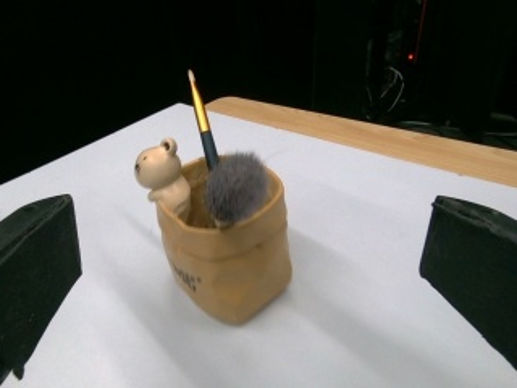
width check, the makeup brush at (x=238, y=178) vs 35mm: is it wider
Return a boolean.
Answer:
false
Find the depth of the makeup brush at (x=238, y=178).
Answer:
The camera is 119mm from the makeup brush at (x=238, y=178).
